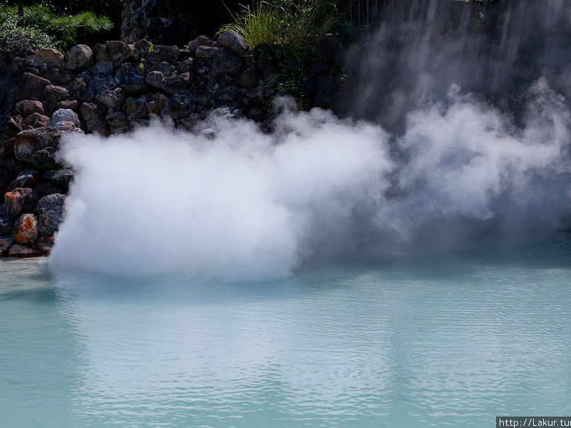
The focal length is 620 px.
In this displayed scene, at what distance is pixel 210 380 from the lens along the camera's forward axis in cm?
356

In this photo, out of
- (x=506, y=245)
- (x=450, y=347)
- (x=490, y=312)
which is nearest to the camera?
(x=450, y=347)

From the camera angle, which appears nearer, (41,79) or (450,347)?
(450,347)

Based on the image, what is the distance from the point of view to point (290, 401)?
326 centimetres

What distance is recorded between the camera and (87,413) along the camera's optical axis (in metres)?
3.15

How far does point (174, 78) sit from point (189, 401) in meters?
6.51

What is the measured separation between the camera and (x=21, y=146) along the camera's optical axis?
8.37 m

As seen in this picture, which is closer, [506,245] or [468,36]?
[506,245]

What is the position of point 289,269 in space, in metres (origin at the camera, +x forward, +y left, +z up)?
(6.29, -0.04, -0.57)

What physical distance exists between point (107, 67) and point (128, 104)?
2.56ft

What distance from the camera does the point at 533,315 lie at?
464 centimetres

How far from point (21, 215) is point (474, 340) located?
6.15 m

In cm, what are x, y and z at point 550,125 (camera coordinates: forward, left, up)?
(919, -396, 133)

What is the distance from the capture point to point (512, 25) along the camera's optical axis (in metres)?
9.66

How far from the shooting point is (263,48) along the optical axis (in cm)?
912

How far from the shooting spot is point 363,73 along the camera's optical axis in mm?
9288

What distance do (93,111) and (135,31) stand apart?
7.41ft

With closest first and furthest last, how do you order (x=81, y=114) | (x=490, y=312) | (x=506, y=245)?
1. (x=490, y=312)
2. (x=506, y=245)
3. (x=81, y=114)

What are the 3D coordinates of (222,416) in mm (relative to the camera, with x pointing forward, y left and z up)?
(3085, 315, -1010)

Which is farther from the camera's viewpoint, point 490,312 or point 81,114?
point 81,114

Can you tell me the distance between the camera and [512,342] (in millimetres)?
4039

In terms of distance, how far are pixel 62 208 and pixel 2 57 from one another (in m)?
3.34

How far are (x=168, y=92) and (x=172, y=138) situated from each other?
2.46 feet
